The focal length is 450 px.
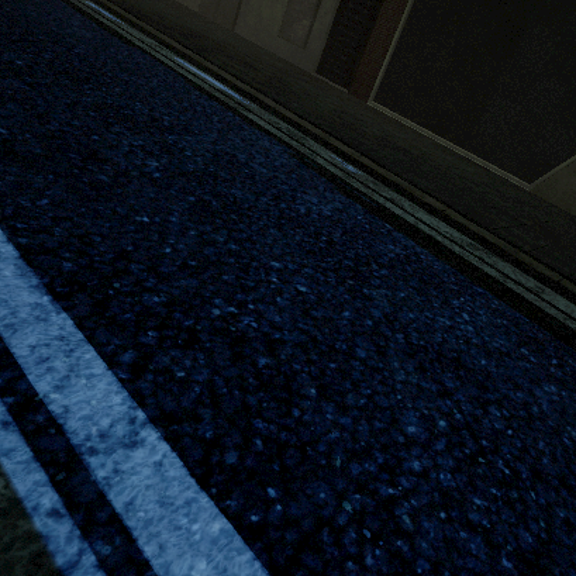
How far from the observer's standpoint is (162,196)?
7.80ft

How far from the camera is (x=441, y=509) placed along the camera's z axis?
4.06ft

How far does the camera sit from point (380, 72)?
9.84m

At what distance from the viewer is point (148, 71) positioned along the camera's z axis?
4.74m

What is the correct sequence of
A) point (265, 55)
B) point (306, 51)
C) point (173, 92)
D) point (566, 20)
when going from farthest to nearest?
point (306, 51) > point (265, 55) > point (566, 20) > point (173, 92)

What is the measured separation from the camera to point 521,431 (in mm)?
1682

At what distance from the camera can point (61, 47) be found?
4239 mm

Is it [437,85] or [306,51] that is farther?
[306,51]

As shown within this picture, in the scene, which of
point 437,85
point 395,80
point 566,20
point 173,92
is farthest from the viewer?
point 395,80

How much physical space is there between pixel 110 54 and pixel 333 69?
7226 mm

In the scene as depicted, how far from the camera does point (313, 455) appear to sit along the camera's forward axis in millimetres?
1263

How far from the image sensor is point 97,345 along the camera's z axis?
137cm

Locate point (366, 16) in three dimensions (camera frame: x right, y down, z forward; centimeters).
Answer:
(177, -594, 996)

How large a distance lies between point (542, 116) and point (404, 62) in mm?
3174

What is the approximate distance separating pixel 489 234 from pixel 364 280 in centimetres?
242

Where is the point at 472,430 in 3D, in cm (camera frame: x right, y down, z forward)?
(69, 53, 159)

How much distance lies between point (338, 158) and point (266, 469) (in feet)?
13.2

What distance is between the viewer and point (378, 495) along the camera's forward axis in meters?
1.21

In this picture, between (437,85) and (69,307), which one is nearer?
(69,307)

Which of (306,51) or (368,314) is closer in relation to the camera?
(368,314)

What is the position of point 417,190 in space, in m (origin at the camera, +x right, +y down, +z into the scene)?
(1.36, -1.01, 4.61)

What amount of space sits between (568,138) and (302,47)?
663cm

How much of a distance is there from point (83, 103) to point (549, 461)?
11.0ft
